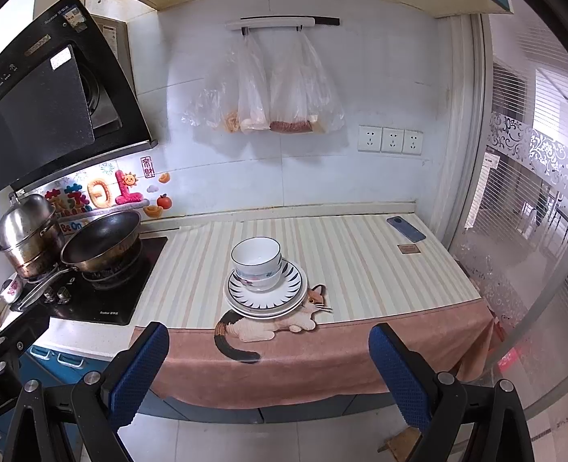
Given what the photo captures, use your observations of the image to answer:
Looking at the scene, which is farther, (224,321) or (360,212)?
(360,212)

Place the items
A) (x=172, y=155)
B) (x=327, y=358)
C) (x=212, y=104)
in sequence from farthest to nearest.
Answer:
(x=172, y=155) → (x=212, y=104) → (x=327, y=358)

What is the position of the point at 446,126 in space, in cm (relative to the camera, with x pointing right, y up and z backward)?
(62.2, 41.1, -74.8)

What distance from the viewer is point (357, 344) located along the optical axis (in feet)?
1.578

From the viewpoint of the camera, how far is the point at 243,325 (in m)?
0.533

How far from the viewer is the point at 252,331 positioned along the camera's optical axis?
520 millimetres

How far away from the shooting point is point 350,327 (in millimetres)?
521

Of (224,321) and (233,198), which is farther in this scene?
(233,198)

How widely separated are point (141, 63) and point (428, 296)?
1091mm

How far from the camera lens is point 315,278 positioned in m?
0.655

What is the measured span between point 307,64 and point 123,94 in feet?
1.676

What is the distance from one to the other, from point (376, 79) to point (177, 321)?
0.914 meters

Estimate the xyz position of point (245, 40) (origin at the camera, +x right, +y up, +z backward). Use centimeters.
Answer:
(-9.8, 54.6, -55.4)

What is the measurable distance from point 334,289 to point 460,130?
66.9cm

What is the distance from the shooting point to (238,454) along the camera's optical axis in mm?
766

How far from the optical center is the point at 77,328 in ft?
1.603

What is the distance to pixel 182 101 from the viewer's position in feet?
2.171

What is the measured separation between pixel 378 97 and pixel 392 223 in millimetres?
453

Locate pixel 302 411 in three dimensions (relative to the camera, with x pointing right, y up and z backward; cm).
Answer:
(8.2, -67.8, -76.5)

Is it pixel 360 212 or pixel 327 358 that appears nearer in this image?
pixel 327 358

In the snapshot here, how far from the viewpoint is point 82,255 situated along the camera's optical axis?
2.059 feet

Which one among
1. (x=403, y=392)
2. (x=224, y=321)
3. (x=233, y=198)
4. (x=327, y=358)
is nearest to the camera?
(x=403, y=392)

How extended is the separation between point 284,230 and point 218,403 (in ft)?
1.917
